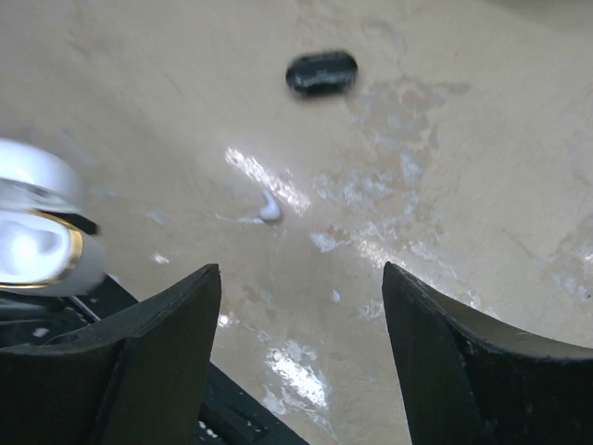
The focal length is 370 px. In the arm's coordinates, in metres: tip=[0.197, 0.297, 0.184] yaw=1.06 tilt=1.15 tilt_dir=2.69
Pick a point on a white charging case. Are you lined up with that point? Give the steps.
White charging case: at (50, 259)
Spot straight below the gripper: (326, 301)
Offset right in the image ≈ -0.066 m
Offset up in the image ≈ -0.003 m
Image right, in the arm's axes = (cos(yaw), sin(yaw)) = (cos(1.06), sin(1.06)) = (0.489, 0.872)
Image up, in the arm's axes = (-sin(yaw), cos(yaw)) = (-0.872, 0.489)
Move = offset right * image right + offset up * image up = -0.066 * (0.489, 0.872) + (-0.003) * (-0.872, 0.489) = (-0.030, -0.059) m
New position = tip + move = (0.197, 0.297) + (-0.030, -0.059) = (0.167, 0.238) m
Distance to move = sqrt((-0.030)^2 + (-0.059)^2) = 0.066 m
Lined up (within 0.02 m)? 0.066 >= 0.02, so no
